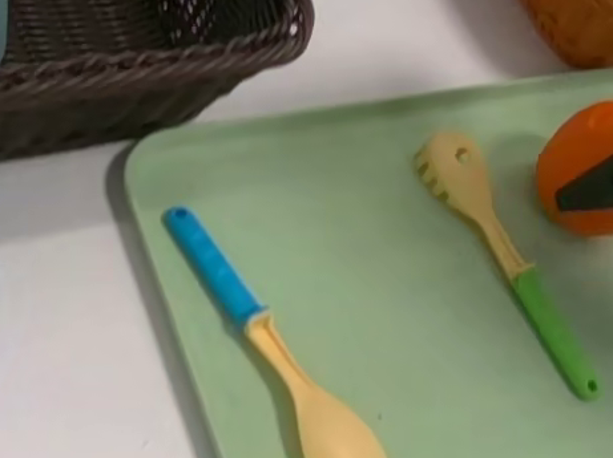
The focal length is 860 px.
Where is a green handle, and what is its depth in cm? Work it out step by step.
Pixel: (556, 336)
Opposite edges: (521, 274), (592, 400)
Apparent size = √((592 - 521)² + (400 - 274)²) = 145 px
Real size ≈ 7.7 cm
Distance = focal length · real size / apparent size = 860 · 7.7 / 145 = 45.7 cm
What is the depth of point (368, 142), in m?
0.510
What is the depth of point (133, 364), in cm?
41.2
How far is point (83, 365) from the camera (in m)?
0.405
